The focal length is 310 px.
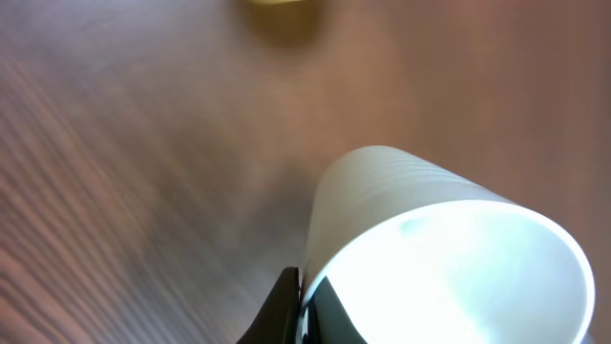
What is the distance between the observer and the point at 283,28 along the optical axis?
0.694ft

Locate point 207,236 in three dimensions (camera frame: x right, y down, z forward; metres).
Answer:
(-0.075, 0.048, 0.235)

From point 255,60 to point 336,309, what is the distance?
18.3 cm

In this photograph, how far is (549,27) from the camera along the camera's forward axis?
0.318m

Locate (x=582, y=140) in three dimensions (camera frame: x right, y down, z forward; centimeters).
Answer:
(36.7, -4.2, 40.6)

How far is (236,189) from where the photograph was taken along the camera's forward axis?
0.765ft

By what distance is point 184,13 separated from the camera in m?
0.186

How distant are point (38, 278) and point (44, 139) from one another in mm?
92

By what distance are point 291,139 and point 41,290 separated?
19.5cm

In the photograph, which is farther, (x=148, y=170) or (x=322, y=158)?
(x=322, y=158)

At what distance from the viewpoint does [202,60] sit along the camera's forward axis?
198 mm

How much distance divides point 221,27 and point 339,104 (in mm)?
102

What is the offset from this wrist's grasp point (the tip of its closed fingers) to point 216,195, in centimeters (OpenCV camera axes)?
(-6.5, -1.7, 13.3)

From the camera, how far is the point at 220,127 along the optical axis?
215 millimetres

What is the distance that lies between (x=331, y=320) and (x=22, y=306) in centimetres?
24.0

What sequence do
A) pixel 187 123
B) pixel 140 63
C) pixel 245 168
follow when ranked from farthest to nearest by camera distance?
pixel 245 168 > pixel 187 123 > pixel 140 63

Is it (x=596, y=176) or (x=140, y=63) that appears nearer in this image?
(x=140, y=63)

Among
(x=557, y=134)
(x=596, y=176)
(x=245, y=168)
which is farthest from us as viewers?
(x=596, y=176)

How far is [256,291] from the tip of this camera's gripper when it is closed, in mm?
192

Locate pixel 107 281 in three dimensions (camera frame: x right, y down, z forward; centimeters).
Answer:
(-14.0, 7.6, 21.6)

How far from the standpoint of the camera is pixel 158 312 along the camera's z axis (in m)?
0.238

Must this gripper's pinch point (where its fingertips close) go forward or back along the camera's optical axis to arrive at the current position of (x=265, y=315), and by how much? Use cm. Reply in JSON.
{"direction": "back", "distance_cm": 3.1}

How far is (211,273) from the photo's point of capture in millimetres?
246

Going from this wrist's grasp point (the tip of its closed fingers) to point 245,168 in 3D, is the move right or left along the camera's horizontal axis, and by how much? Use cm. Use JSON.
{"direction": "left", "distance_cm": 4.4}

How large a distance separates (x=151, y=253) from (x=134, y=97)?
0.359ft

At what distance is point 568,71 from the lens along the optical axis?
0.351 metres

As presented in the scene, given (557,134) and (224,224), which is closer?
(224,224)
